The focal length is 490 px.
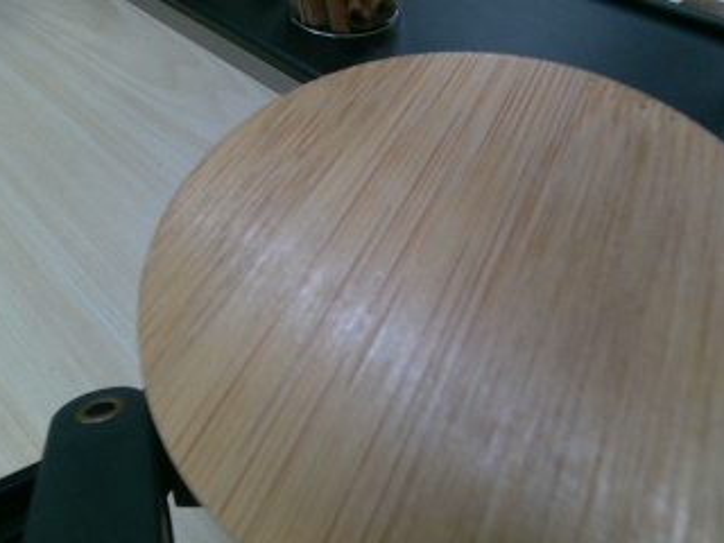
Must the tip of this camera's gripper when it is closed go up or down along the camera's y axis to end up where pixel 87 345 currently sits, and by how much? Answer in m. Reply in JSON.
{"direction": "down", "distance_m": 0.019}

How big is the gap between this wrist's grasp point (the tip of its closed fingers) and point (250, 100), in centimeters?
18.3

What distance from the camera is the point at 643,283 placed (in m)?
0.06

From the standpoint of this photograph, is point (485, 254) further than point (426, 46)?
No

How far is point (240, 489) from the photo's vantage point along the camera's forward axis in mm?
55

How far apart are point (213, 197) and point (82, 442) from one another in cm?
3.9

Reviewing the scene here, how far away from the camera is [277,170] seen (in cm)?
7.8

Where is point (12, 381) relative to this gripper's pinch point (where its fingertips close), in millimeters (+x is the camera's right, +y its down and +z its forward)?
(-130, 29, 56)

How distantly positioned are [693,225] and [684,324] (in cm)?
1.6

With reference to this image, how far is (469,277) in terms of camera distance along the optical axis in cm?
6.5

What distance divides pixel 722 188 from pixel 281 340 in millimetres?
66

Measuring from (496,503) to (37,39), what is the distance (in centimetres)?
34.6

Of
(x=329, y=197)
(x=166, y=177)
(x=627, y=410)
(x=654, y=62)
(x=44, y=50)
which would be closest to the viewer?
(x=627, y=410)

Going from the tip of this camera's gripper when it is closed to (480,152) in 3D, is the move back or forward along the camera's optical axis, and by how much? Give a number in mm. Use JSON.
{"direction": "back", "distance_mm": 36}

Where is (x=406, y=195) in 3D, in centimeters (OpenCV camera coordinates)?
(0.7, -1.1, 7.3)

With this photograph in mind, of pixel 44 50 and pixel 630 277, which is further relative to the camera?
pixel 44 50

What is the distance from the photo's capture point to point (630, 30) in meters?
0.27

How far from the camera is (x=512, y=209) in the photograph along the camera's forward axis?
0.227 ft

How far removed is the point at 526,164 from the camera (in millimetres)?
73

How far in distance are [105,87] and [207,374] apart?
25.2cm

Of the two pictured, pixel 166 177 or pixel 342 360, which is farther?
pixel 166 177

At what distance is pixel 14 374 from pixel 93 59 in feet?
0.61

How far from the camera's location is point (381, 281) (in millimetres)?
66

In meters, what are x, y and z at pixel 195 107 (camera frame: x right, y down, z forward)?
(-0.082, -0.081, 0.249)

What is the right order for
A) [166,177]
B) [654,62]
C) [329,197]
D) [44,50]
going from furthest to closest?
[44,50], [654,62], [166,177], [329,197]

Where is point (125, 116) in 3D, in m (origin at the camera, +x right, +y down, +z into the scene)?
(-0.114, -0.075, 0.246)

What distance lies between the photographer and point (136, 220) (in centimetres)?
20.6
